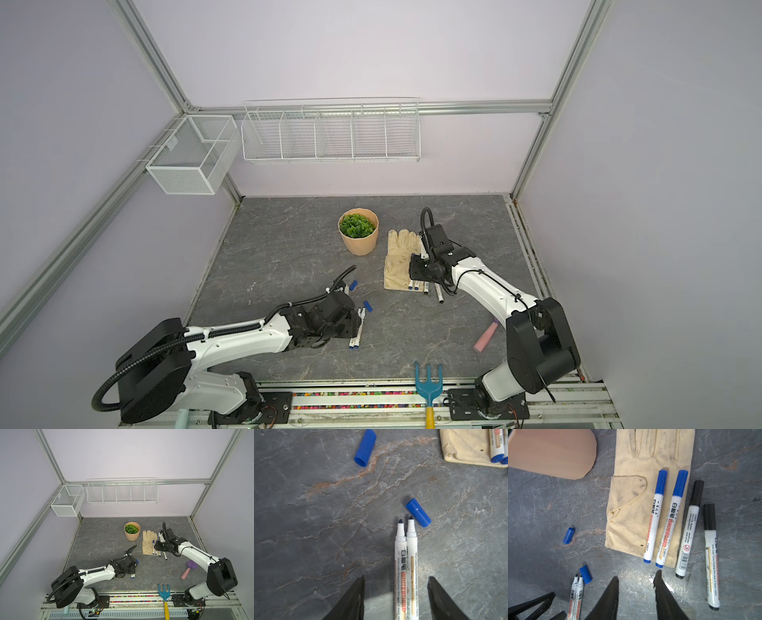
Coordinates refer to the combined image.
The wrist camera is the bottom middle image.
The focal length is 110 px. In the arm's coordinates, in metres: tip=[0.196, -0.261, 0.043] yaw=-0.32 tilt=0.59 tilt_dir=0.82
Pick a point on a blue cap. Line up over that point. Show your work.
Blue cap: at (418, 512)
Spot straight below the gripper: (385, 572)
Offset right in the image ≈ 0.037 m
Offset up in the image ≈ 0.064 m
Image right, in the arm's axes = (cos(yaw), sin(yaw)) = (cos(-0.32), sin(-0.32)) = (0.949, -0.315)
Image up, in the arm's axes = (-sin(yaw), cos(yaw)) = (0.315, 0.949)
Move = offset right × image right + offset up × image up = 0.037 × (0.949, -0.315) + 0.064 × (0.315, 0.949) = (0.055, 0.049) m
Target = tip + move = (0.196, -0.261) + (0.055, 0.049) = (0.251, -0.212) m
Length of the move = √(0.055² + 0.049²) = 0.074 m
Lined up to begin with (within 0.02 m)? 0.074 ≥ 0.02, so no
